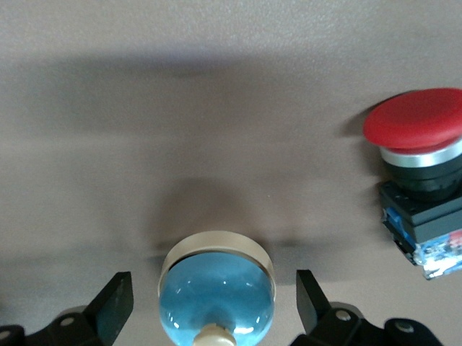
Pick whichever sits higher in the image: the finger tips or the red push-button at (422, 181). the red push-button at (422, 181)
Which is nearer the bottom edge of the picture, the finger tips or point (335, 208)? the finger tips
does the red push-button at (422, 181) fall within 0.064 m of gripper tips no
